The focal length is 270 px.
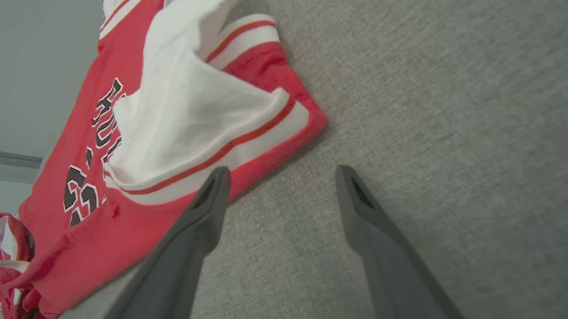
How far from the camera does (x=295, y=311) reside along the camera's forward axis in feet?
0.370

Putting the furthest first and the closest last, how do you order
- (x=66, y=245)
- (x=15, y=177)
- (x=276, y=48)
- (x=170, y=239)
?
(x=15, y=177) → (x=66, y=245) → (x=276, y=48) → (x=170, y=239)

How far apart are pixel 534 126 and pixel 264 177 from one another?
3.84 inches

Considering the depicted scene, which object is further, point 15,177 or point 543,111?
point 15,177

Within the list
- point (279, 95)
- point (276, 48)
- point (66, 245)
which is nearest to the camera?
point (279, 95)

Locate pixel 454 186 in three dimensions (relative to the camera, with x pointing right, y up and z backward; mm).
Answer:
(54, -8, -86)

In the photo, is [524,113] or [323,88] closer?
[524,113]

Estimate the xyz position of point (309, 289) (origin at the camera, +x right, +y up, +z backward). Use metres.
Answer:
(0.011, -0.053, -0.110)

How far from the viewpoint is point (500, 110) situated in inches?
3.18

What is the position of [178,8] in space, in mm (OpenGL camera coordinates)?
(-55, 79, -132)

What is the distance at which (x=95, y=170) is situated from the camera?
0.781ft

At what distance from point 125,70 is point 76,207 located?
14.7 cm

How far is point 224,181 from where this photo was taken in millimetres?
96

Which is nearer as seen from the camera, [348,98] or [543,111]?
[543,111]

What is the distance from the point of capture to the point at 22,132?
844 millimetres

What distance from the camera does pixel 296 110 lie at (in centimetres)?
9.8

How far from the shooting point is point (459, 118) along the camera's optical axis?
0.086m

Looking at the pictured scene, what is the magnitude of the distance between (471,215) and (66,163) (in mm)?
385

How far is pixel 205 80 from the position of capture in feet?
0.305

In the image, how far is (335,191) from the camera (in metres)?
0.107

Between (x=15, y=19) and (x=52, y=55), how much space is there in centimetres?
11.6

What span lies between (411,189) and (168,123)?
97 mm

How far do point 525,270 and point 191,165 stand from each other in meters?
0.122
